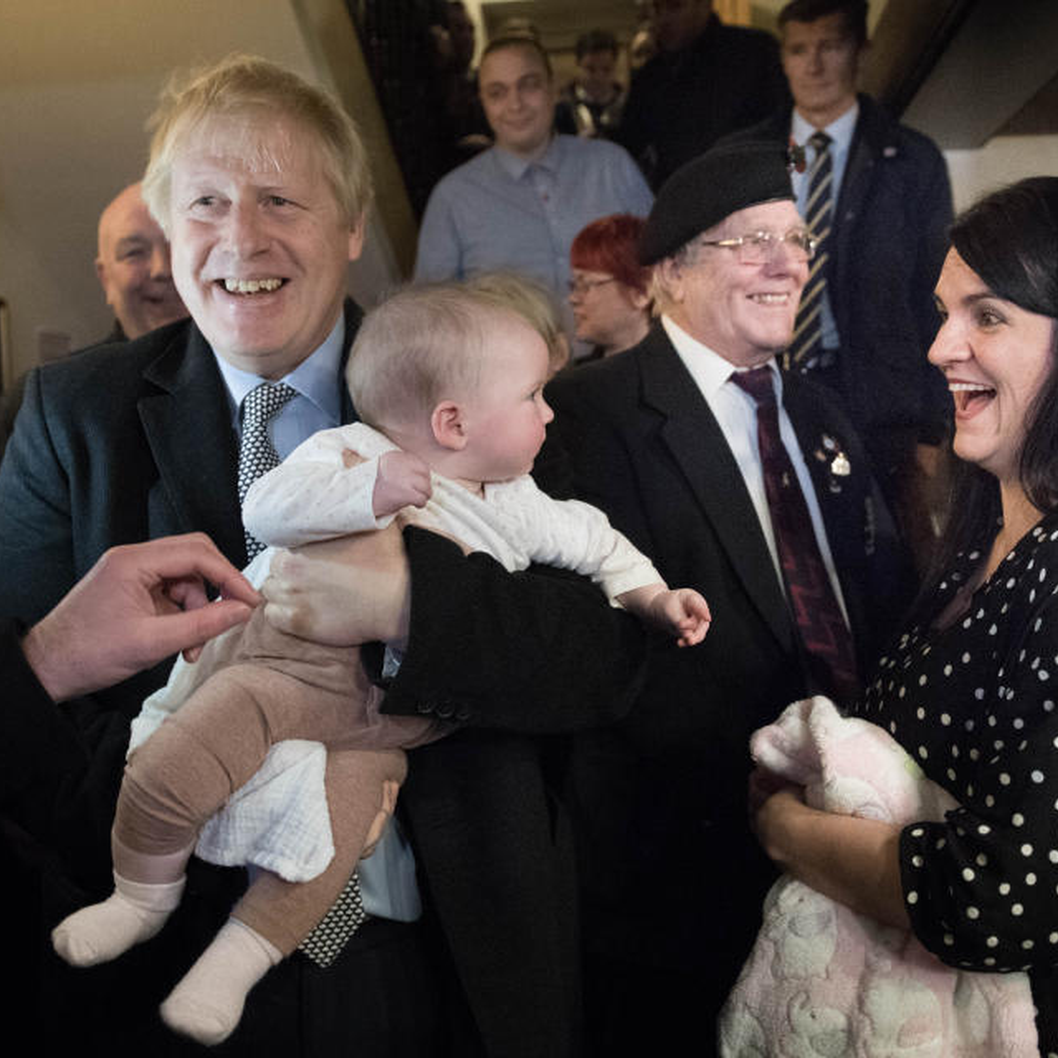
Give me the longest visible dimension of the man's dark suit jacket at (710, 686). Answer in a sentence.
In real life, the man's dark suit jacket at (710, 686) is about 68.5 centimetres long.
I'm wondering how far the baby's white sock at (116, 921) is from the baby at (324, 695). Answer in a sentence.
As the crow flies, the baby at (324, 695) to the baby's white sock at (116, 921) is 24.2 centimetres.
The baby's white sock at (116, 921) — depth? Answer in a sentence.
In camera coordinates, the baby's white sock at (116, 921) has a depth of 113.2 centimetres.
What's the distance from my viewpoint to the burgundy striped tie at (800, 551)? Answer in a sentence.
From where the picture was taken, the burgundy striped tie at (800, 551) is about 139.8 centimetres away.
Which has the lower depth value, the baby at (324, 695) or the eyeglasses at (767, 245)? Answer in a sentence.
Comparing the baby at (324, 695) and the eyeglasses at (767, 245), the smaller distance from the camera belongs to the baby.
